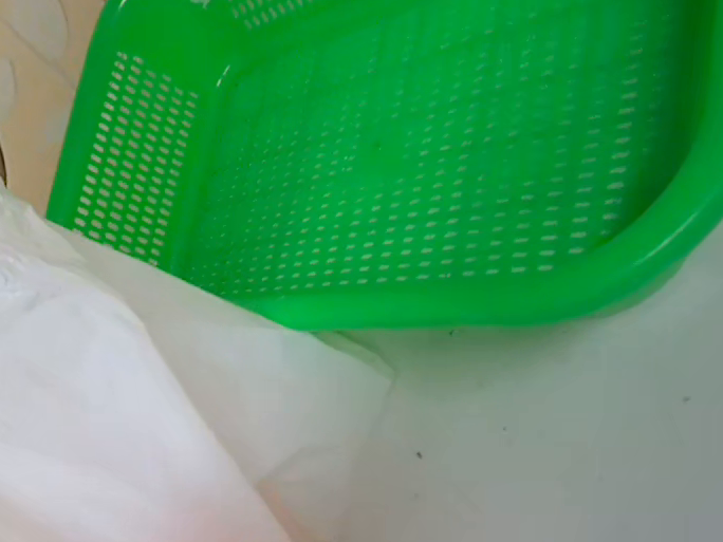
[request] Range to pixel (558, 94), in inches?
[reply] 15.2 inches.
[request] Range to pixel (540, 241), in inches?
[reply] 14.1 inches.
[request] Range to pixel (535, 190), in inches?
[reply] 14.6 inches.
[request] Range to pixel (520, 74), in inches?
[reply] 15.8 inches.
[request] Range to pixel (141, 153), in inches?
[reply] 18.8 inches.
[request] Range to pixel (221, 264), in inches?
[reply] 18.2 inches.
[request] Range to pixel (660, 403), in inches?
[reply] 12.3 inches.
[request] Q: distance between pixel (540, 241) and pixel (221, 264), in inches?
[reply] 7.7 inches.
